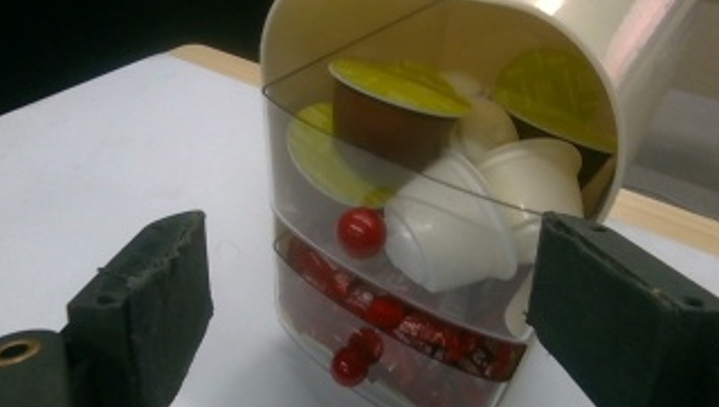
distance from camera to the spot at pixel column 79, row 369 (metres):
0.062
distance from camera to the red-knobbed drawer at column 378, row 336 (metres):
0.211
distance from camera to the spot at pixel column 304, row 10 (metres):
0.171
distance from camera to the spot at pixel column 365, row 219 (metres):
0.162
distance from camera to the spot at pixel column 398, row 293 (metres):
0.190
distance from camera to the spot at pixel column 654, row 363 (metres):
0.070
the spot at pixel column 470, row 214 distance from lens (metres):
0.160
